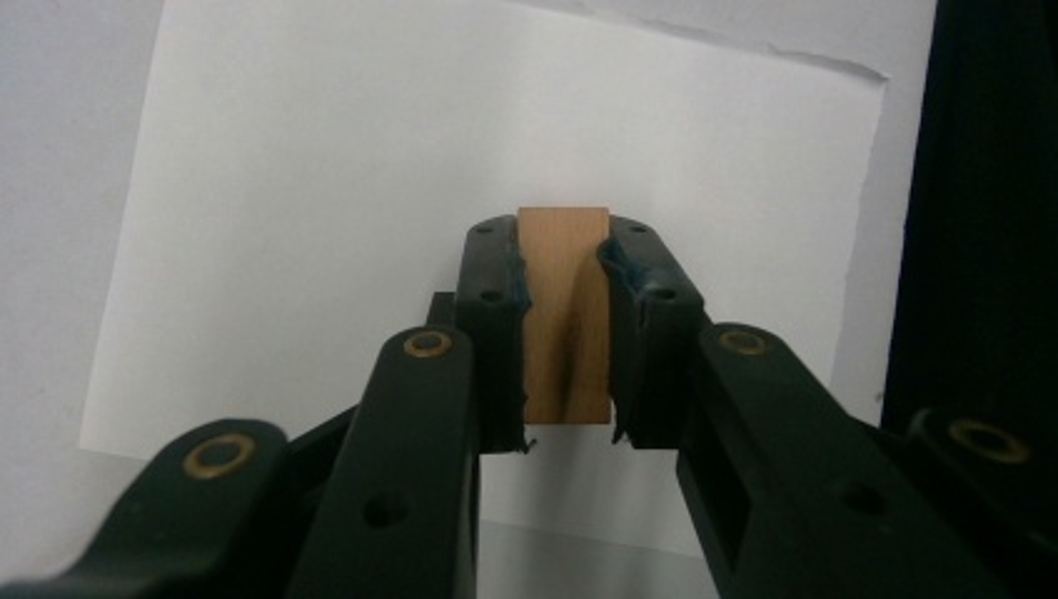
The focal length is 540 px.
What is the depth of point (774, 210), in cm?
11.3
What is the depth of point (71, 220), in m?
0.107
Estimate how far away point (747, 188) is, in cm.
11.2
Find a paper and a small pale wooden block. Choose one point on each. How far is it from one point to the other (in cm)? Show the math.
Paper: pixel (363, 123), depth ≈ 10.9 cm
Small pale wooden block: pixel (562, 233), depth ≈ 9.8 cm
Offset in the image plane ≈ 4.6 cm
Depth offset = 10.9 - 9.8 = 1.1 cm
Straight-line distance = √(offset in the image plane² + depth offset²) = √(4.6² + 1.1²) = 4.7 cm
